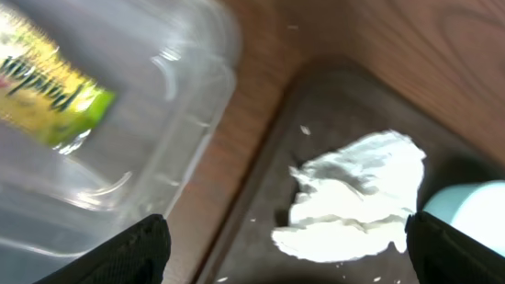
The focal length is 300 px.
(1) Advance the TCP 6.8 centimetres along its approach direction: would it remain short of the white tissue at (353, 206)?
Solution: Yes.
(2) Advance the TCP 6.4 centimetres along its approach direction: would it remain short of the green-and-yellow wrapper at (48, 99)?
Solution: Yes.
(3) The green-and-yellow wrapper at (48, 99) relative to the end effector axis, up/down, as seen from the wrist camera? I need it in cm. Positive means down.
Solution: -0.8
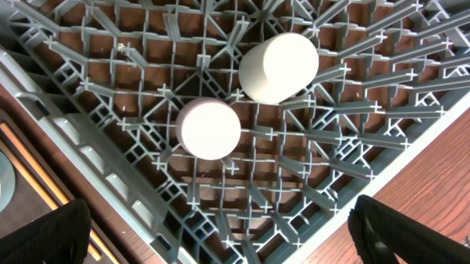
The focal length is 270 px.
(4) Advance the TCP 50 centimetres along its approach direction: would it remain short of the grey rack at (415, 39)?
Solution: No.
(5) The grey rack at (415, 39) relative to the end effector axis, up/down, as seen from the wrist camera? I need it in cm. Count down as positive.
Solution: -2.6
